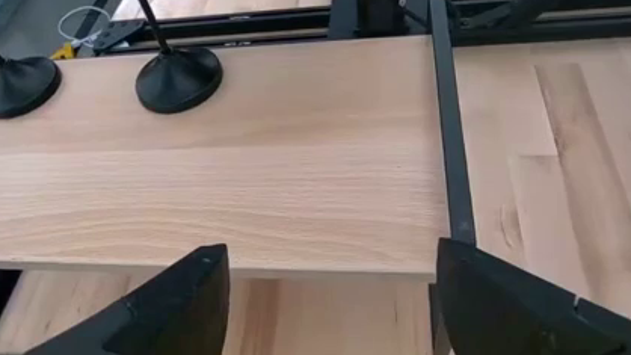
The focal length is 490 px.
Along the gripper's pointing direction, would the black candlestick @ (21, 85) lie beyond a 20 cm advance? yes
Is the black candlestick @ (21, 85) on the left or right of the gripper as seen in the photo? left
